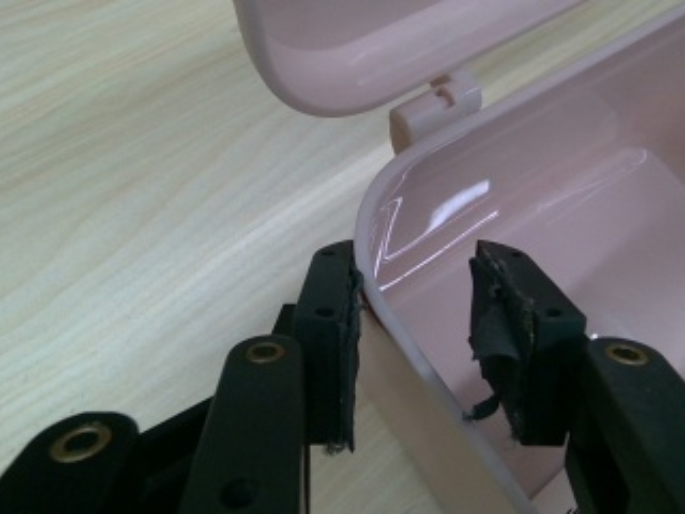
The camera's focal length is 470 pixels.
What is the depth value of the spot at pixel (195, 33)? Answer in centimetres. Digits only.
26.5
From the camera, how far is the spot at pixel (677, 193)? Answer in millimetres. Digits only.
240
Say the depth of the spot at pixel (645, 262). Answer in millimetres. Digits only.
227
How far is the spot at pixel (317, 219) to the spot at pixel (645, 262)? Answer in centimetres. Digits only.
16.9
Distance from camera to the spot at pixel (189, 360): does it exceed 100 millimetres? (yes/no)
yes
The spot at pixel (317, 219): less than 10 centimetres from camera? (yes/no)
no
